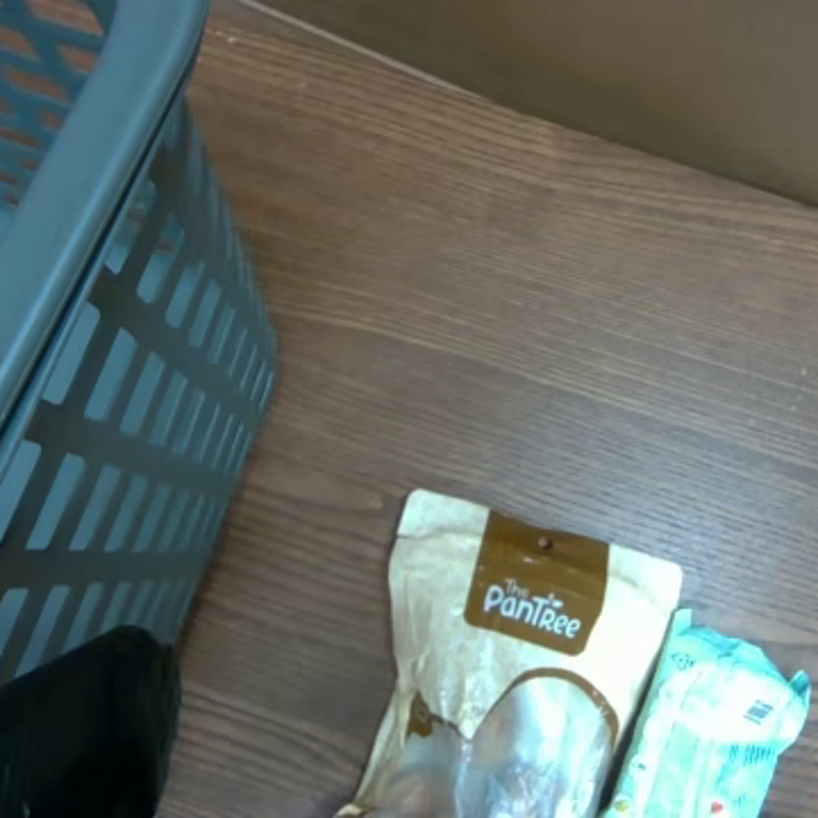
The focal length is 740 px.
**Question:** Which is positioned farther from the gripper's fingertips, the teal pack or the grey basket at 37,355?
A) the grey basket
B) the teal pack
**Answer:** B

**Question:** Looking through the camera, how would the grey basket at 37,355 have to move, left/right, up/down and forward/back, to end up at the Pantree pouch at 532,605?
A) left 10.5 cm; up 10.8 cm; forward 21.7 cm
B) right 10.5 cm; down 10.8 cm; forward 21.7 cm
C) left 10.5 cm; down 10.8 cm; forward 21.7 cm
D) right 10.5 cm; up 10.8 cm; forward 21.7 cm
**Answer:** B

